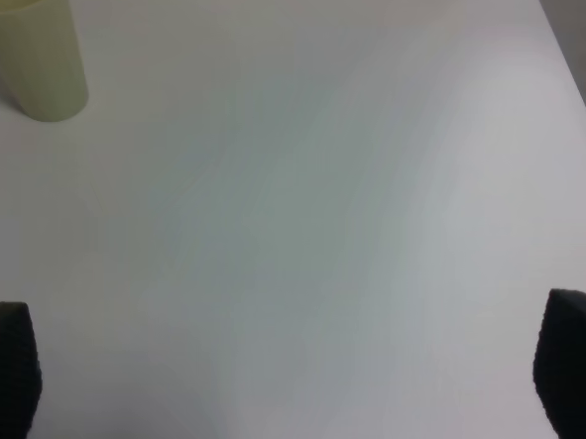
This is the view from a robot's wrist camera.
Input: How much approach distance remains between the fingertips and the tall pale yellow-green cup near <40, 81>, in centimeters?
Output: 33.6 cm along the approach axis.
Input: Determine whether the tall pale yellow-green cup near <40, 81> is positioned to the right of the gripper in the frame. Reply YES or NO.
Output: NO
